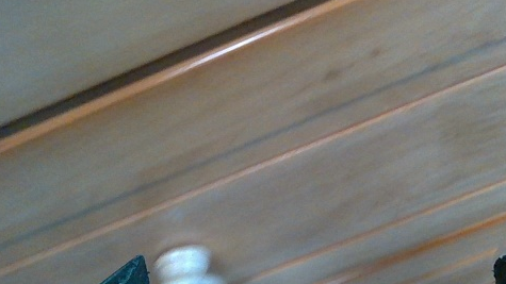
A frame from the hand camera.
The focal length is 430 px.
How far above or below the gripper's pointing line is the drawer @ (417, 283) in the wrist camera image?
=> down by 10.8 cm
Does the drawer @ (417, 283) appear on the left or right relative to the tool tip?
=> right
